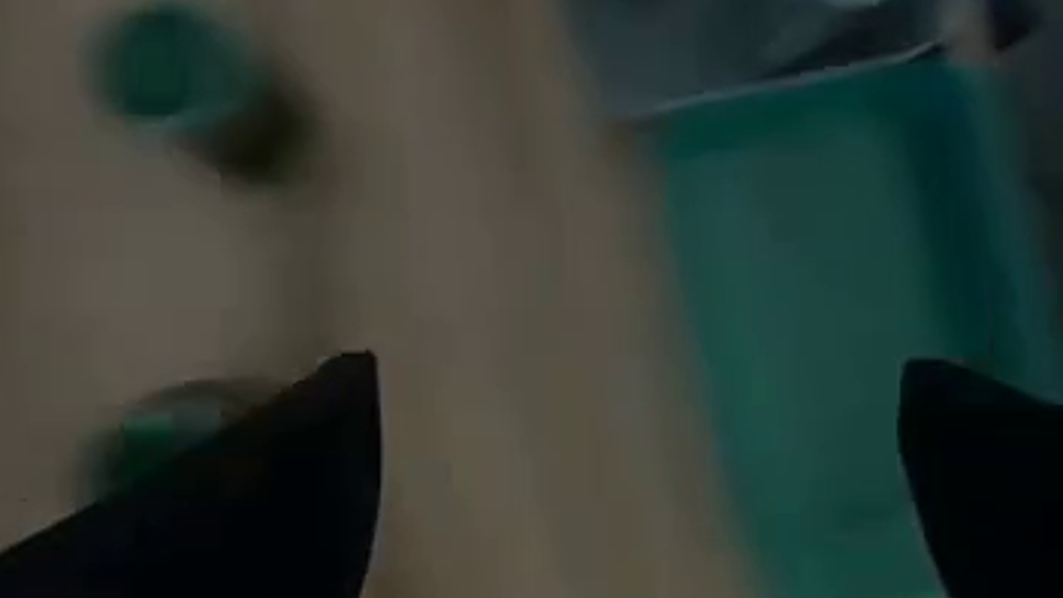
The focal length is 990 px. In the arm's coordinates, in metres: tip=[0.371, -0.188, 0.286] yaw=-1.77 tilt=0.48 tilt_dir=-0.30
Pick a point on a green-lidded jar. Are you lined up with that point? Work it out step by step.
Green-lidded jar: at (185, 83)
Going straight down, the gripper lands at: (554, 357)
Gap right in the image: about -0.116 m
Gap up in the image: about 0.082 m
Image right, in the arm's axes = (cos(yaw), sin(yaw)) = (cos(-1.77), sin(-1.77)) = (-0.198, -0.980)
Image up, in the arm's axes = (-sin(yaw), cos(yaw)) = (0.980, -0.198)
Move = gap right * image right + gap up * image up = -0.116 * (-0.198, -0.980) + 0.082 * (0.980, -0.198) = (0.103, 0.097) m
New position = tip + move = (0.371, -0.188) + (0.103, 0.097) = (0.474, -0.091) m
Length of the move = sqrt(0.103^2 + 0.097^2) = 0.141 m
Lined up (within 0.02 m)? 0.141 >= 0.02, so no
